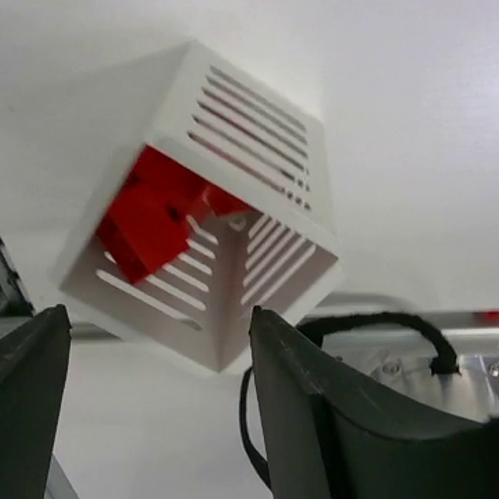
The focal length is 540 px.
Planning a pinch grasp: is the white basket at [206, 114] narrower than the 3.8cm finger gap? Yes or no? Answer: no
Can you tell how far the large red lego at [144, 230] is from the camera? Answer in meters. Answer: 0.206m
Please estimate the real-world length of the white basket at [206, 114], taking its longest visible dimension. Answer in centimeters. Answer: 12.6cm
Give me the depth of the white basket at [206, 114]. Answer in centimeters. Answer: 19.7cm
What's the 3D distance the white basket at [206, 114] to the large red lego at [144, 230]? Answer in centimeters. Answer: 4.9cm
